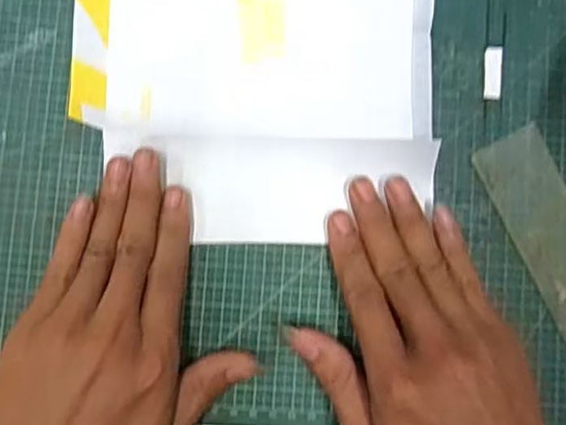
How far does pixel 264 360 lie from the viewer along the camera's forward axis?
338 millimetres

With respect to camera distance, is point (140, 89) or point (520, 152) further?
point (520, 152)

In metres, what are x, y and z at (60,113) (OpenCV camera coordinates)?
(-0.117, -0.053, 0.317)

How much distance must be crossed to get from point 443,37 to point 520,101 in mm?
55

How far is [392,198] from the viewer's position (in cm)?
33.1

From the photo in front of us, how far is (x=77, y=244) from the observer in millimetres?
306

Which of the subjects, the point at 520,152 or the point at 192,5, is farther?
the point at 520,152

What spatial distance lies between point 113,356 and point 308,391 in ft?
0.35

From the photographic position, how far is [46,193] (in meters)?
0.32

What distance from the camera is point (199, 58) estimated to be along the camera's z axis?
316 mm

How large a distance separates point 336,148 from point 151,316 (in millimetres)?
126

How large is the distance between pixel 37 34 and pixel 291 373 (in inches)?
8.69

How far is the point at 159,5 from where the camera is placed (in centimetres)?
31.0

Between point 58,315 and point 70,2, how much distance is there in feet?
0.52

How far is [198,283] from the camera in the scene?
33.1cm

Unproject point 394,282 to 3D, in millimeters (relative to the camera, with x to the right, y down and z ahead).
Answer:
(55, 32, 322)

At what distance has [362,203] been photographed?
32.8 cm

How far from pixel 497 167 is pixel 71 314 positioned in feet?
0.76

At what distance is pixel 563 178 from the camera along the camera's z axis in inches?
13.81

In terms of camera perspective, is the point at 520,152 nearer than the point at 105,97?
No

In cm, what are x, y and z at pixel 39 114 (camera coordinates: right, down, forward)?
(-12.7, -5.2, 31.5)
